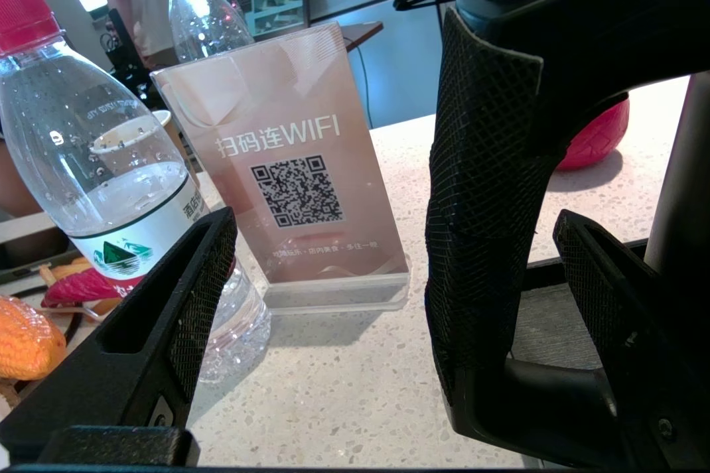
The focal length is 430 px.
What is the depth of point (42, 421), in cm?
6.3
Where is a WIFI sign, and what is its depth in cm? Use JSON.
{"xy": [288, 166], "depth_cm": 23.8}
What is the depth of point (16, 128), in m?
0.169
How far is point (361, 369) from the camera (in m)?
0.237
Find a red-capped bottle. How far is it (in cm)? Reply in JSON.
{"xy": [101, 166], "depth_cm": 18.0}
